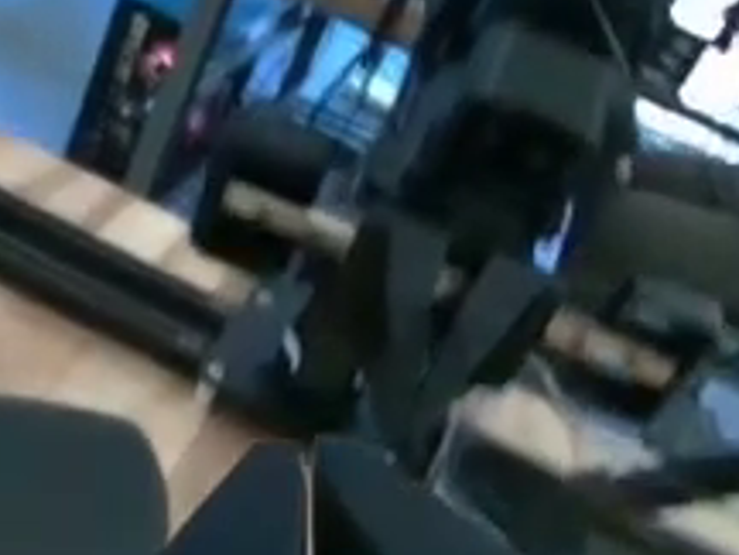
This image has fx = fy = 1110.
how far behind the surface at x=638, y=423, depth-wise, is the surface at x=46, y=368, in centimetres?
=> ~16.8 cm
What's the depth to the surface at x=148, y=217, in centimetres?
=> ~78.8 cm
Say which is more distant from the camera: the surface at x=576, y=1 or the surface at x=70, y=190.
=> the surface at x=70, y=190
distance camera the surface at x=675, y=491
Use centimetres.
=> ~62.7 cm
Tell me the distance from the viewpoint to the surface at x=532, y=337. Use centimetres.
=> ~39.4 cm
